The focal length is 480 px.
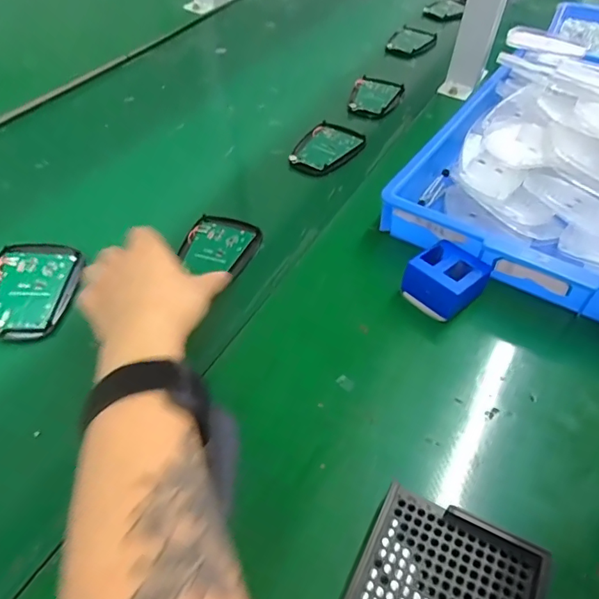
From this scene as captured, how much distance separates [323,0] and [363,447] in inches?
30.55

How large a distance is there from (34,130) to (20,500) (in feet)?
1.34

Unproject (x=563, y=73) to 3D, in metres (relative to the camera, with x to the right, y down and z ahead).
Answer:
(0.287, -0.245, 0.515)

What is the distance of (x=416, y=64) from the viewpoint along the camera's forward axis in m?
0.70

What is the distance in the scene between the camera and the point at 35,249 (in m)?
0.42

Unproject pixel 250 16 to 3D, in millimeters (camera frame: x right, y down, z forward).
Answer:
(-78, -461, 806)

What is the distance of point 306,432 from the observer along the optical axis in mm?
317

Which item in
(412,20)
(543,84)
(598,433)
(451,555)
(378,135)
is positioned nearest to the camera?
(451,555)

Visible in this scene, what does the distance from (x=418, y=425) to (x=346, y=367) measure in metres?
0.07

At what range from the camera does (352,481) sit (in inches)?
11.92

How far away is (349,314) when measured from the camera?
0.39 m

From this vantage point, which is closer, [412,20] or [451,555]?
[451,555]

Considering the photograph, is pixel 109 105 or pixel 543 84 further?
pixel 109 105

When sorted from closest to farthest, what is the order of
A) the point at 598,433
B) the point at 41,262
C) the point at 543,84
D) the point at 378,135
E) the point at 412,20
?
1. the point at 598,433
2. the point at 41,262
3. the point at 543,84
4. the point at 378,135
5. the point at 412,20

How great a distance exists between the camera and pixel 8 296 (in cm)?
39.2

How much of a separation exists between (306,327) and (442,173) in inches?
9.93

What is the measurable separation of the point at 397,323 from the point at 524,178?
19.9 cm

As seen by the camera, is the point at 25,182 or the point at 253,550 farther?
the point at 25,182

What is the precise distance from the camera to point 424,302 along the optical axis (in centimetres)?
38.6

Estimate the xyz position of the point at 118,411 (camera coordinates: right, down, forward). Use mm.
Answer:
(-78, 49, 210)

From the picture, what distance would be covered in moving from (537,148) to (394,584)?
402mm

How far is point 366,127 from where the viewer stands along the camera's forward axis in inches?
23.61

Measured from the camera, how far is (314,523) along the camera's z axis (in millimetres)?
287
